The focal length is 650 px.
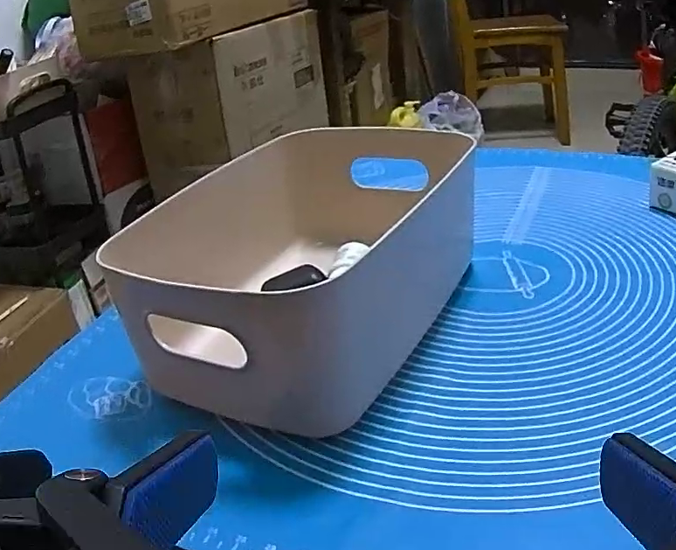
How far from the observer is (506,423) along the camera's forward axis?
400mm

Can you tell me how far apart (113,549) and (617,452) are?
0.098m

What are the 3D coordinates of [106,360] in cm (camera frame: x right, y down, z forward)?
(-20.1, 7.2, 53.9)

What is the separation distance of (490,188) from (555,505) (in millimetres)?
477

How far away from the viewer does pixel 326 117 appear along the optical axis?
1.563m

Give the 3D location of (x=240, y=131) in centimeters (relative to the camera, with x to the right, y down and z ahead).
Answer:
(-19.8, -28.5, 128.3)

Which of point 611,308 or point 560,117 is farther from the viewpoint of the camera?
point 560,117

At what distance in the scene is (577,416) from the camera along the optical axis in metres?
0.393

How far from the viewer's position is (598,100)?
8.717ft

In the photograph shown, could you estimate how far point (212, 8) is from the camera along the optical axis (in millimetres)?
1153

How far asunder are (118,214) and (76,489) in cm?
138.6

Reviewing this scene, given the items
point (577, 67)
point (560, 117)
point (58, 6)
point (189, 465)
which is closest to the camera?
point (189, 465)

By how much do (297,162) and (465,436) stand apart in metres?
0.342

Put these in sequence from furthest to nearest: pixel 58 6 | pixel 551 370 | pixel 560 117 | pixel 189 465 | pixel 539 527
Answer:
pixel 560 117
pixel 58 6
pixel 551 370
pixel 539 527
pixel 189 465

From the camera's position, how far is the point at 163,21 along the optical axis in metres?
1.080

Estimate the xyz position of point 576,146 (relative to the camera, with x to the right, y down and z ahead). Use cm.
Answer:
(84.5, -46.6, 220.1)

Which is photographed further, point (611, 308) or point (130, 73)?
point (130, 73)

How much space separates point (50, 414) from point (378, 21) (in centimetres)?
169.0

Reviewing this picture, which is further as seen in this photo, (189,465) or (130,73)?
(130,73)

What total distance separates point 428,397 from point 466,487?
0.088m

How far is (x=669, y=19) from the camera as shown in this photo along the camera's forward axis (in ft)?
3.296

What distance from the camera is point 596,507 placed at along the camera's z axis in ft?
1.062

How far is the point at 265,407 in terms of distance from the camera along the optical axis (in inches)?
16.07
